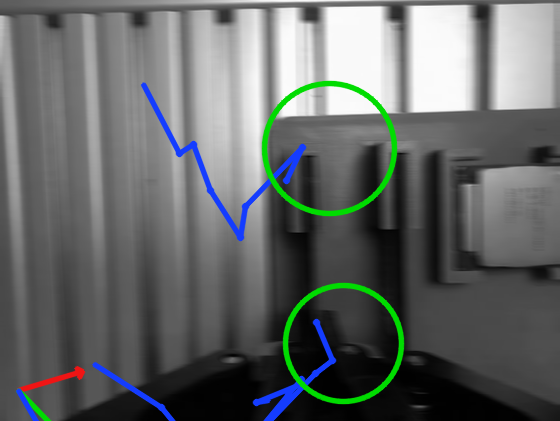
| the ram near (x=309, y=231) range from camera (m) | 0.16 |
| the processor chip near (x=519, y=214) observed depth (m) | 0.16 |
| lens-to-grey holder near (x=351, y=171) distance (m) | 0.17 |
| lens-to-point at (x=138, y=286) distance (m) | 0.18 |
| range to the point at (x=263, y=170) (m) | 0.18 |
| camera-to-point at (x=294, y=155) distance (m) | 0.16 |
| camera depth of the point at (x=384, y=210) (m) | 0.15 |
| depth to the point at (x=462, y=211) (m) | 0.16 |
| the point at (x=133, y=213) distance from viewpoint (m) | 0.18 |
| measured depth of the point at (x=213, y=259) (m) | 0.18 |
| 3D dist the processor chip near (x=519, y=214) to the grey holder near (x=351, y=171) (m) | 0.07 |
